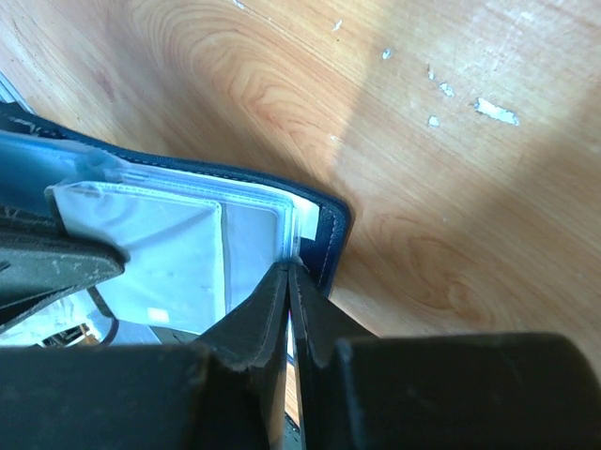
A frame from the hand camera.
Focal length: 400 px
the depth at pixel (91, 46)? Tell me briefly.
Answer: The distance between the lens and pixel (91, 46) is 0.199 m.
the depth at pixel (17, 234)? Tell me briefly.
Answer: The distance between the lens and pixel (17, 234) is 0.133 m.
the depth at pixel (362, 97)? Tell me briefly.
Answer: The distance between the lens and pixel (362, 97) is 0.098 m.
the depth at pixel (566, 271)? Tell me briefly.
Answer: The distance between the lens and pixel (566, 271) is 0.082 m.
